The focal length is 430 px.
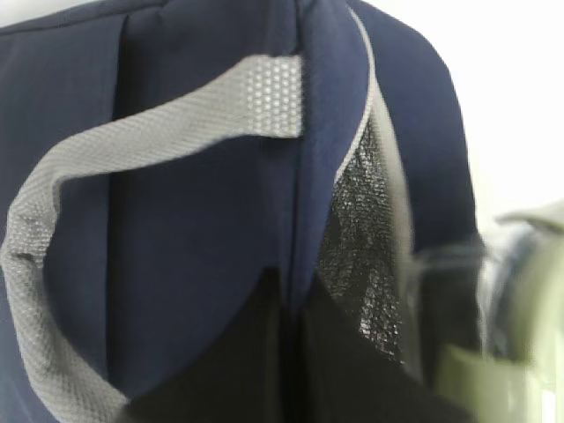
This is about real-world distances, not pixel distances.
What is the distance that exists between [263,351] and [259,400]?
16 millimetres

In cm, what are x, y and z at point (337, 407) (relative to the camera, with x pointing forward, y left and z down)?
(5.8, -0.7, 2.8)

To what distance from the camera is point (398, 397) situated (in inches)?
2.44

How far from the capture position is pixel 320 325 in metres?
0.087

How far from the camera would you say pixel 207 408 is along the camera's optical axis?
2.23 inches

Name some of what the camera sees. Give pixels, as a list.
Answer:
- grey strap handle (80, 168)

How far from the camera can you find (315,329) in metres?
0.085

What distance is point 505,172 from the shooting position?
1.517 ft

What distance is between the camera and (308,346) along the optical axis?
8.1 centimetres

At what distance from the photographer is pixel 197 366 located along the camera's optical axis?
0.072 metres

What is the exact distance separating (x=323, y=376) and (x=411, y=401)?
1.4 centimetres

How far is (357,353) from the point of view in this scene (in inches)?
3.01

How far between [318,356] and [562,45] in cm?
48.9

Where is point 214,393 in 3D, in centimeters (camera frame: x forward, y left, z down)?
(6.1, 0.9, 2.8)

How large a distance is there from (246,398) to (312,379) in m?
0.016
